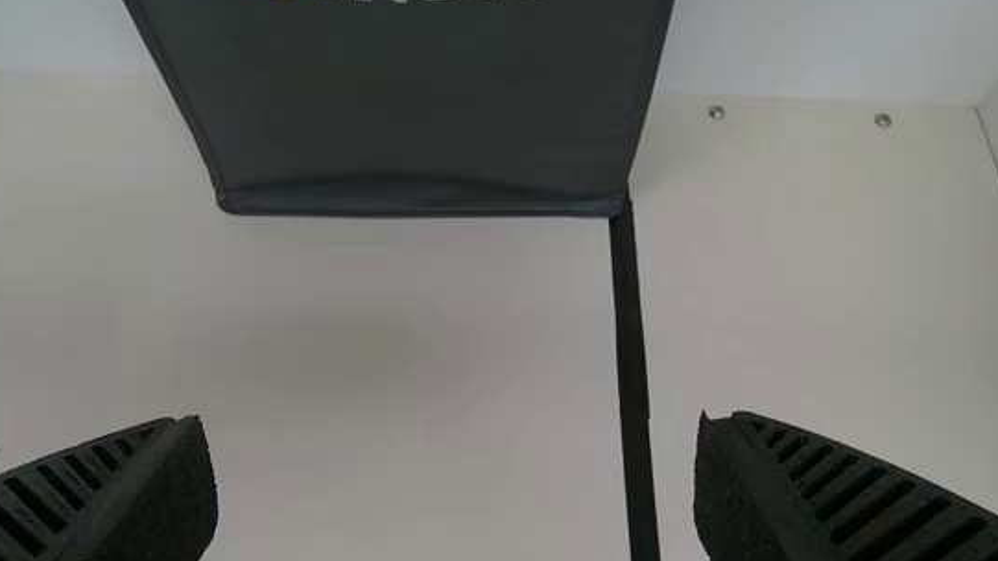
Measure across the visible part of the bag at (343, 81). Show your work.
True size ≈ 29.0 cm
Edges: (166, 81), (653, 81)
Apparent size = 653 − 166 = 487 px
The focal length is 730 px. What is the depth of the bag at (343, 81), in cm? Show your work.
Depth = focal length × true size ÷ apparent size = 730 × 29.0 ÷ 487 = 43.5 cm
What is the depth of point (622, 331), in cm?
50.0
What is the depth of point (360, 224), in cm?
52.7
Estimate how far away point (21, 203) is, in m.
0.52
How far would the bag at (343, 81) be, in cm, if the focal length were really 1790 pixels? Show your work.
Depth = focal length × true size ÷ apparent size = 1790 × 29.0 ÷ 487 = 106.6 cm
